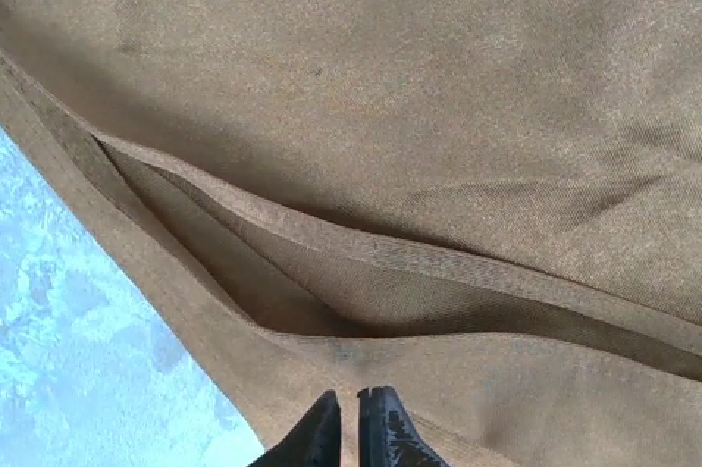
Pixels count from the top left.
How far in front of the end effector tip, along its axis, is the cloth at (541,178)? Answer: 5.0 centimeters
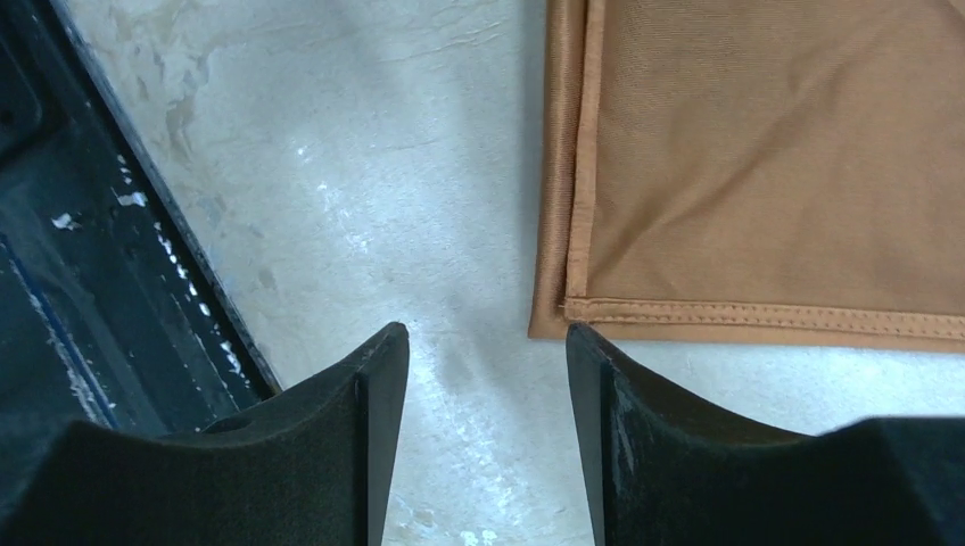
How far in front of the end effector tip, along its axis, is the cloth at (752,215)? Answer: 4.6 centimeters
